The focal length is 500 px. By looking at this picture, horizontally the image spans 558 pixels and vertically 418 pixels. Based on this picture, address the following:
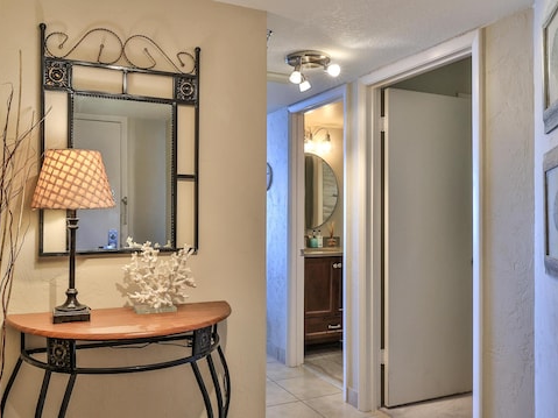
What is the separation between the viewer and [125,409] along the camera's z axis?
2.05m

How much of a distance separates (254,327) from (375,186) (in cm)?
139

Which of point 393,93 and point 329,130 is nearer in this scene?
point 393,93

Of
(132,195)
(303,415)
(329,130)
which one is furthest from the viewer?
(329,130)

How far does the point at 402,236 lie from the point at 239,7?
1800 millimetres

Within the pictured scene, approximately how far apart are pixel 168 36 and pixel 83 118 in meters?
0.52

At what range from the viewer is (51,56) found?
1.94 metres

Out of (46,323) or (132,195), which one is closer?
(46,323)

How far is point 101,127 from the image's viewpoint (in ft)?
6.69

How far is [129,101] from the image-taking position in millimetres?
2088

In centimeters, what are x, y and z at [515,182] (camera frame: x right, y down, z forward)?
(111, -13, 236)

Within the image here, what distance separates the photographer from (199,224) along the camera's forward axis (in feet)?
7.27

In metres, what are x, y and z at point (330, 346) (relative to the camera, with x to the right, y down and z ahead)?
(0.49, 1.31, 4.76)

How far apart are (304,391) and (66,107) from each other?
8.47 ft

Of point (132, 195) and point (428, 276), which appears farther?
point (428, 276)

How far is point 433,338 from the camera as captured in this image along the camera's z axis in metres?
3.39

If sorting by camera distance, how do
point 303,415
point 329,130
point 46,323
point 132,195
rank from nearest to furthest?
point 46,323 < point 132,195 < point 303,415 < point 329,130

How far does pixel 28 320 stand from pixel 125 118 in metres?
0.88

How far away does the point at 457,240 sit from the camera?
3446 mm

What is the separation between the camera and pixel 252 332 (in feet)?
7.58

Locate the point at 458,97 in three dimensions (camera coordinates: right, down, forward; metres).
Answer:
(1.27, -0.79, 3.56)

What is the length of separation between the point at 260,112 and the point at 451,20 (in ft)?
3.36

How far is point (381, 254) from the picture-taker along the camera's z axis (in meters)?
3.29
